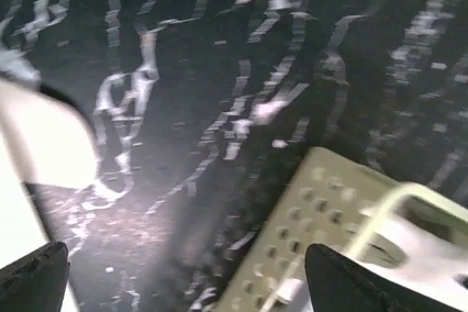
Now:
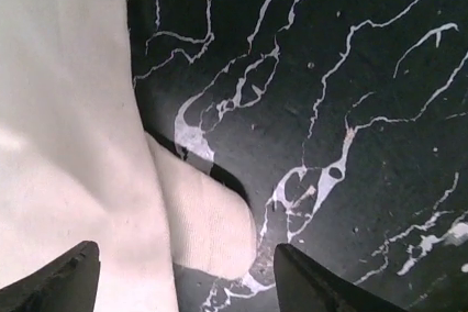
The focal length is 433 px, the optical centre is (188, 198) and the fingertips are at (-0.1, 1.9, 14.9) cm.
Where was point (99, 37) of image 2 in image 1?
out of view
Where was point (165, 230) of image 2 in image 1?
[7, 153]
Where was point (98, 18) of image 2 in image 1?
out of view
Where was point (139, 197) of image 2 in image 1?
out of view
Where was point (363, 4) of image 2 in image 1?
out of view
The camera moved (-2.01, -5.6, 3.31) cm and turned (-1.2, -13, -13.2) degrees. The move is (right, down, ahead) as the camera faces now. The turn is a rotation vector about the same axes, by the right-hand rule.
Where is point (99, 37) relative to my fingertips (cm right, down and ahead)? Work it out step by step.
In image 1: out of view, so can't triangulate
Depth by eye ≈ 14.5 cm
Right of the camera = (x − centre x) × depth ÷ focal length = (99 − 188) × 14.5 ÷ 433 = -3.0 cm
Down from the camera = (y − centre y) × depth ÷ focal length = (37 − 198) × 14.5 ÷ 433 = -5.4 cm
Offset = (right, down, depth) − fingertips = (-3.0, -5.4, 14.5) − (-0.1, 1.9, 14.9) = (-2.9, -7.3, -0.4) cm
Between the fingers? no
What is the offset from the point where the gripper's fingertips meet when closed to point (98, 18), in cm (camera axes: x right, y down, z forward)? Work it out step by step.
In image 1: out of view, so can't triangulate
Depth by eye ≈ 14.3 cm
Right of the camera = (x − centre x) × depth ÷ focal length = (98 − 188) × 14.3 ÷ 433 = -3.0 cm
Down from the camera = (y − centre y) × depth ÷ focal length = (18 − 198) × 14.3 ÷ 433 = -5.9 cm
Offset = (right, down, depth) − fingertips = (-3.0, -5.9, 14.3) − (-0.1, 1.9, 14.9) = (-2.9, -7.8, -0.6) cm
Between the fingers? no
